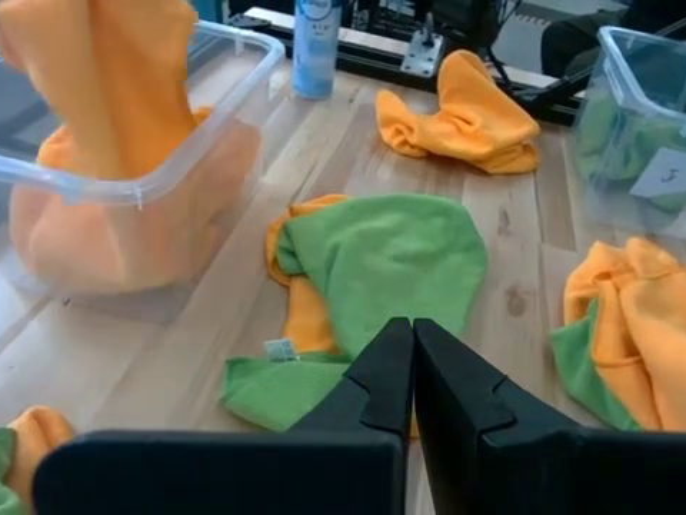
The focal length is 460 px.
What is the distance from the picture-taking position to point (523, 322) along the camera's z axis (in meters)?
0.41

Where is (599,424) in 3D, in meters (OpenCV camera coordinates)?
(0.199, 0.129, 0.344)

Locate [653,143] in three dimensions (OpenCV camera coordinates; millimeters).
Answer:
(316, -116, 448)

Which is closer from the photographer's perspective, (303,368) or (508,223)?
(303,368)

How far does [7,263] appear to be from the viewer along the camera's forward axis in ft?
1.18

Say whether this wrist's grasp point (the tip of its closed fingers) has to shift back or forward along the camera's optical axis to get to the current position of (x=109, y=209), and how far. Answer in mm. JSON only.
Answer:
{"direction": "forward", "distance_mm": 176}

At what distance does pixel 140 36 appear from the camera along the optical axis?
0.916ft

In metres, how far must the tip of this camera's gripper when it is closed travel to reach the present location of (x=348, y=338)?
0.23

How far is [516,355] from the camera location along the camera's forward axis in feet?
1.26

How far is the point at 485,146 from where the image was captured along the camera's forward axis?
0.56m

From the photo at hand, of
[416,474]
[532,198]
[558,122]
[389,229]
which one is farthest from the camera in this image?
[558,122]

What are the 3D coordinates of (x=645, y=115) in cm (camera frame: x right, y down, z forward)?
(29.8, -14.0, 43.5)

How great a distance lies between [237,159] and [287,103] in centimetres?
25.6

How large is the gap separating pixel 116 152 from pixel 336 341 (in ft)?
0.63

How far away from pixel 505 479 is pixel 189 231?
1.101 feet

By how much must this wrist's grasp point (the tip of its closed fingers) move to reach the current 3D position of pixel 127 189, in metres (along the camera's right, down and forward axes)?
(-0.133, -0.057, 0.149)

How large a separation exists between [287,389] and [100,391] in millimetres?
135

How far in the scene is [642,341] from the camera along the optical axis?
31.2 centimetres

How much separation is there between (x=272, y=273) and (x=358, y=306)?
105mm

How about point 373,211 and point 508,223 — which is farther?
point 508,223

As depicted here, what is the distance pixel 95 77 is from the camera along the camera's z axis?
0.27 m

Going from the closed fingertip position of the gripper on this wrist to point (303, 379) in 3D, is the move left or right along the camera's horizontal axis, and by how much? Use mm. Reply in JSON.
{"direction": "left", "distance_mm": 43}

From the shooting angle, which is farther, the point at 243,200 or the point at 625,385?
the point at 243,200

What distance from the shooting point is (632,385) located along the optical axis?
0.31 m

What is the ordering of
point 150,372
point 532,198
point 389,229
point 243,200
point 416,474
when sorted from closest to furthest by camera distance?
point 416,474 < point 150,372 < point 389,229 < point 243,200 < point 532,198

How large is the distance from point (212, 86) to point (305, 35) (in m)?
0.20

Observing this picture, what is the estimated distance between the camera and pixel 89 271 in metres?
0.34
